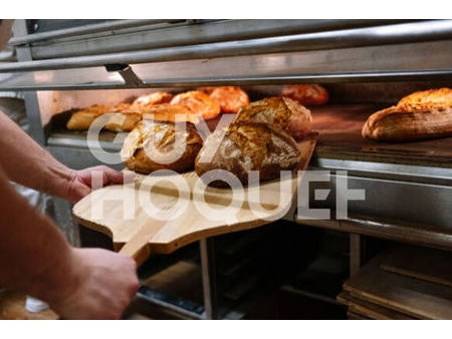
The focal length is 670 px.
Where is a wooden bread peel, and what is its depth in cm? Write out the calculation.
Location: (190, 220)
Edges: (75, 220), (294, 192)
Apparent size = sqrt((294 - 75)^2 + (220 - 192)^2) = 221 px
True size ≈ 42.7 cm
Distance from the camera = focal length * true size / apparent size = 670 * 42.7 / 221 = 129.5 cm
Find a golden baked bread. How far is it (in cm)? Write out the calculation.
Location: (247, 151)
Edges: (196, 157), (296, 147)
Apparent size = sqrt((296 - 196)^2 + (157 - 147)^2) = 100 px
True size ≈ 21.8 cm
Distance from the camera = focal length * true size / apparent size = 670 * 21.8 / 100 = 146.1 cm
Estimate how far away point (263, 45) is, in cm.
134.8
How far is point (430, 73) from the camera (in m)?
1.294
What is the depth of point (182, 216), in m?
1.321
